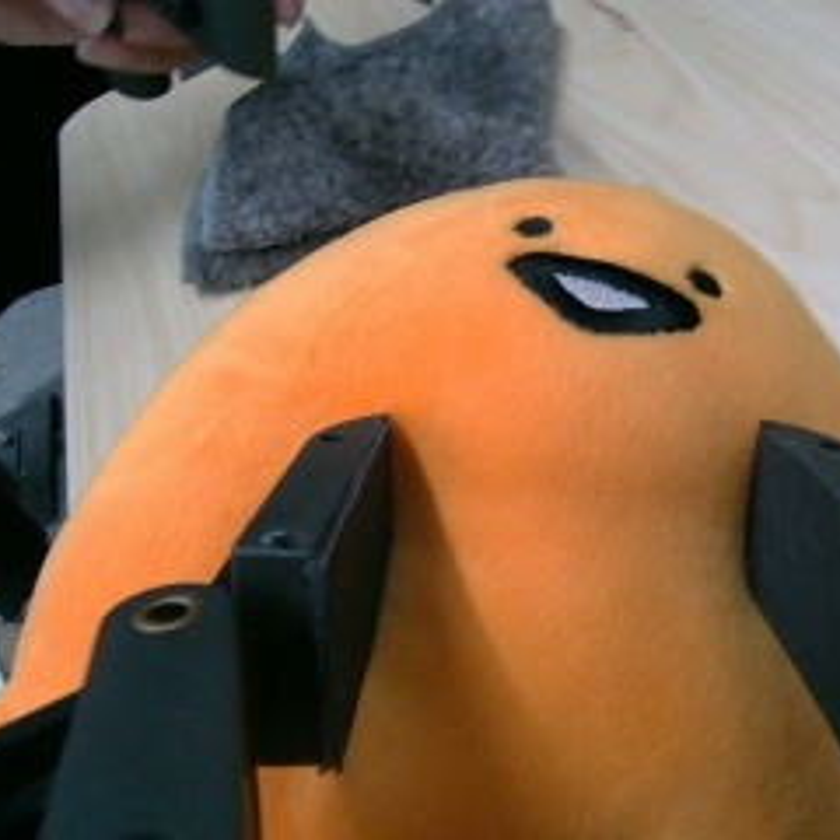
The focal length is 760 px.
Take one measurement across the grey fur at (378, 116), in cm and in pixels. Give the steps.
Real size ≈ 14.3 cm
Edges: (199, 183), (550, 52)
Size in the image = √((550 - 199)² + (183 - 52)²) = 375 px
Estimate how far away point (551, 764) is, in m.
0.088
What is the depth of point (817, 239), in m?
0.221
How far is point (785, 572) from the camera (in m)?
0.089
